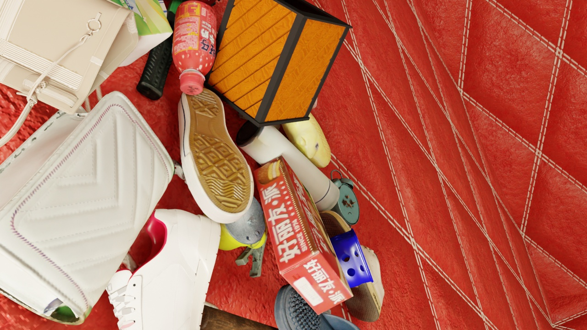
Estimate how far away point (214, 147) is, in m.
0.534
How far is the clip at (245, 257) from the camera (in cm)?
65.5
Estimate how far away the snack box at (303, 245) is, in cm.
63.7
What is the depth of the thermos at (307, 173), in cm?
76.2
